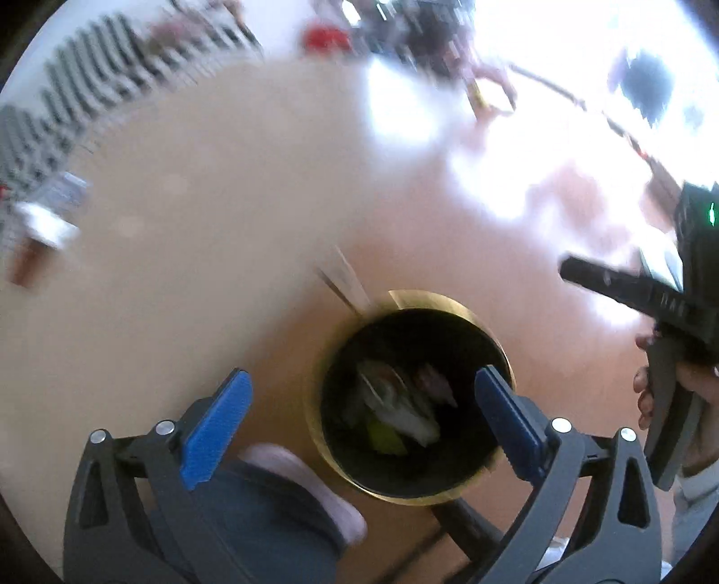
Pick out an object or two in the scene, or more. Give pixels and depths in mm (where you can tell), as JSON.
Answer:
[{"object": "blurred litter", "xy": [43, 227]}, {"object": "tabletop", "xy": [202, 202], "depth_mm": 146}]

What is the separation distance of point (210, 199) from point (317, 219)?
0.07m

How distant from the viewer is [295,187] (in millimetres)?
150

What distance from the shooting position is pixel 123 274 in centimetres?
12.1

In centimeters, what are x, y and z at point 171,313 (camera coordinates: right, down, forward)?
(-9.2, 1.1, 11.1)

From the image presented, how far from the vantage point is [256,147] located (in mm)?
172

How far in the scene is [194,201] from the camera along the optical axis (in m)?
0.15

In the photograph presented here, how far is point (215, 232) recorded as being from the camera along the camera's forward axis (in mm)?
134

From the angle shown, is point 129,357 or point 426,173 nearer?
point 129,357

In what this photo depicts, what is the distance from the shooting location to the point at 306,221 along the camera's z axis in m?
0.14

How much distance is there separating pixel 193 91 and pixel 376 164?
345mm

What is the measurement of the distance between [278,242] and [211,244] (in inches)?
1.51

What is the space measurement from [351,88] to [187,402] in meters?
0.29

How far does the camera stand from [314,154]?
16.5 cm

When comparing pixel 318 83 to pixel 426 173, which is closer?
pixel 426 173

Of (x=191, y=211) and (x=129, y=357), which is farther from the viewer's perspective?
(x=191, y=211)

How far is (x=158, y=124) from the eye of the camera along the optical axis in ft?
0.72

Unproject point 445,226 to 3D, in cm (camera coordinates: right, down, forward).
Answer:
(4.7, -3.6, 14.5)
